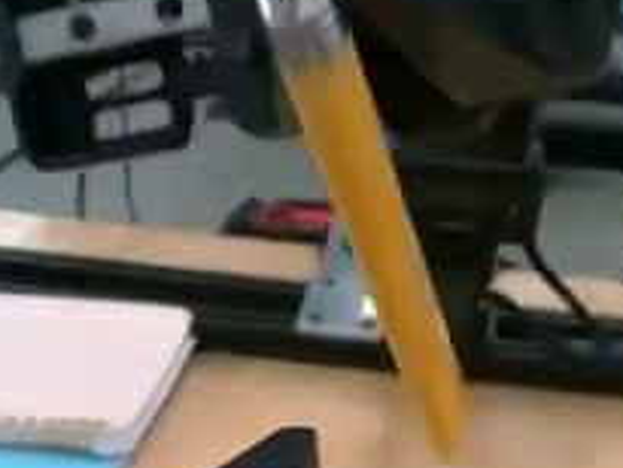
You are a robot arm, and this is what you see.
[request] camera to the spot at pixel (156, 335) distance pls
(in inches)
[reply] About 21.8in from the camera.
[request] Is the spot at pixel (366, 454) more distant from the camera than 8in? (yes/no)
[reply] Yes
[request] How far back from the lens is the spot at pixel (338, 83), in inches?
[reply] Around 5.5in.
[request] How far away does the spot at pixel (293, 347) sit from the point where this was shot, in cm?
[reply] I'd estimate 57.6cm.
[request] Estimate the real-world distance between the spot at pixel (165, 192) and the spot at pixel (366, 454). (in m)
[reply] approx 2.723m
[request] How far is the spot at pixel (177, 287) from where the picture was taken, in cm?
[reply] Maybe 62.6cm.
